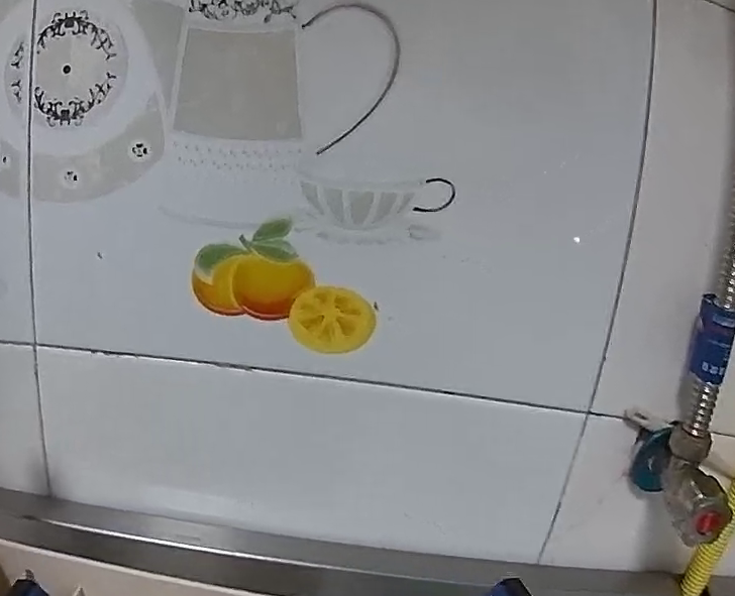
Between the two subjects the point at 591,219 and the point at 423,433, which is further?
the point at 423,433

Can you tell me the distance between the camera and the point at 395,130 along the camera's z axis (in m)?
0.307

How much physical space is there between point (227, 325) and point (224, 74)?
5.34 inches

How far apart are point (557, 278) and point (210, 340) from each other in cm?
19.2

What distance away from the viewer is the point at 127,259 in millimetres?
323

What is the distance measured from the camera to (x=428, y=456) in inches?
13.86

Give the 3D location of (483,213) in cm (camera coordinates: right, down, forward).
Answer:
(6.0, -4.5, 31.7)

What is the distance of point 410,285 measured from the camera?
1.073 ft

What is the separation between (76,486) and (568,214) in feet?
1.121

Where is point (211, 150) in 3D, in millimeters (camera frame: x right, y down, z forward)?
(-77, -78, 308)

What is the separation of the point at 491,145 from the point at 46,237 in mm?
245

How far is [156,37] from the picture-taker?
0.292m

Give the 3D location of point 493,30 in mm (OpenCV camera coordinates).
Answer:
(67, -138, 294)

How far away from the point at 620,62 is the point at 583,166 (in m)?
0.063

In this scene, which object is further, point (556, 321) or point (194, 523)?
point (194, 523)

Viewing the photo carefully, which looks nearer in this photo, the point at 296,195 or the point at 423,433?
the point at 296,195

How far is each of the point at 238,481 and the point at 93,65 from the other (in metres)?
0.257

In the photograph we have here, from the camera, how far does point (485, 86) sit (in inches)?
11.86

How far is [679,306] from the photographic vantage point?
328 mm

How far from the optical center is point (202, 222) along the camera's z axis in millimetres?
318

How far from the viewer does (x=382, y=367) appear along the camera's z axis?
1.111 ft
